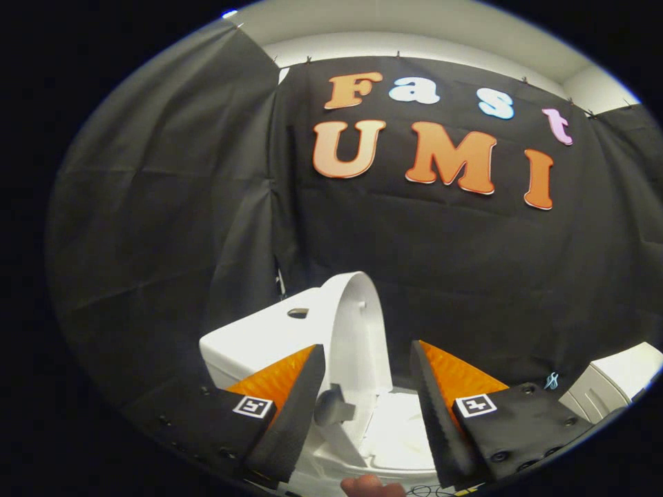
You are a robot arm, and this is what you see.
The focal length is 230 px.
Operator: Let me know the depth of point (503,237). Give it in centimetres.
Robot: I'd estimate 78.0 cm.
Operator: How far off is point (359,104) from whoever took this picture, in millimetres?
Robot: Close to 961 mm.
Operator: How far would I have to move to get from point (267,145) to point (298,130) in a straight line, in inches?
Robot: Just about 7.8 in.
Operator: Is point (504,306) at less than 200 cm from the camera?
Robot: Yes
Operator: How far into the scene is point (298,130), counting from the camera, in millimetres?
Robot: Around 1101 mm.
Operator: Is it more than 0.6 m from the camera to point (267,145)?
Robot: Yes
